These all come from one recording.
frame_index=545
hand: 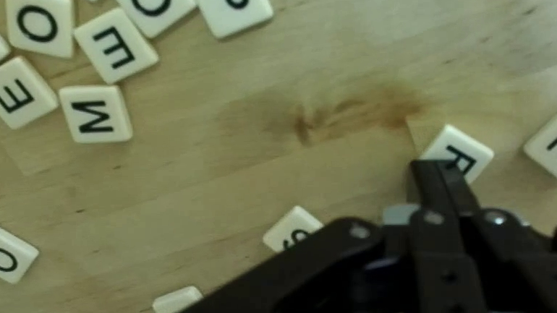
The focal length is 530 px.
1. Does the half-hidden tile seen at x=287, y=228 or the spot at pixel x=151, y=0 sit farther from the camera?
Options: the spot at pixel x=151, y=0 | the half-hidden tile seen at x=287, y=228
the half-hidden tile seen at x=287, y=228
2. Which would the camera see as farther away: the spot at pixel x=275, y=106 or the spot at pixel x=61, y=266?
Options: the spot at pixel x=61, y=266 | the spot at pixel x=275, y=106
the spot at pixel x=61, y=266
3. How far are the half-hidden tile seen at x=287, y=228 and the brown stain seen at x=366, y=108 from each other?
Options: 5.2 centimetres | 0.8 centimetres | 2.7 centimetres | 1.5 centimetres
5.2 centimetres
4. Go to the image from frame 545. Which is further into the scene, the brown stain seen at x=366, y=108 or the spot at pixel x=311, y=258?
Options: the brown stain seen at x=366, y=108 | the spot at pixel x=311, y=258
the brown stain seen at x=366, y=108
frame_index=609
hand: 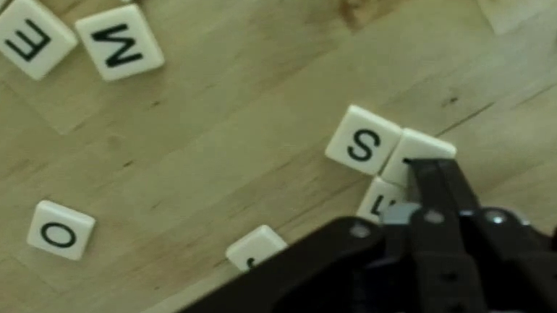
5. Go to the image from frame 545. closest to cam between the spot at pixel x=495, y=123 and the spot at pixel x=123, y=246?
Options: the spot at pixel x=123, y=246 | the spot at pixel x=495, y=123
the spot at pixel x=495, y=123
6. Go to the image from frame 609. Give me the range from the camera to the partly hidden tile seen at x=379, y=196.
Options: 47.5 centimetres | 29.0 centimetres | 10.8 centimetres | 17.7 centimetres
17.7 centimetres
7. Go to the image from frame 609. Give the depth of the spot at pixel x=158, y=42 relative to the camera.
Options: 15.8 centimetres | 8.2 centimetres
15.8 centimetres
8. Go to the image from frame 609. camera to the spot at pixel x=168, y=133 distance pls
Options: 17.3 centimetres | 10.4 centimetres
17.3 centimetres
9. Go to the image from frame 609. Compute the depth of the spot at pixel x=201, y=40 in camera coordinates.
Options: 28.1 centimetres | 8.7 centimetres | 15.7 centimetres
15.7 centimetres
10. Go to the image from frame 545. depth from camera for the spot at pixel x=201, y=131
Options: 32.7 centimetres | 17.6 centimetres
17.6 centimetres
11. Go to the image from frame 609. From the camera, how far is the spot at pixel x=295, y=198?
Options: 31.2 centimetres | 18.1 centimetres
18.1 centimetres
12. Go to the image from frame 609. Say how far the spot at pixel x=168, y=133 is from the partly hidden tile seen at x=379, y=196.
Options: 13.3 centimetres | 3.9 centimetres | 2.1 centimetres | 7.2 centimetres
7.2 centimetres
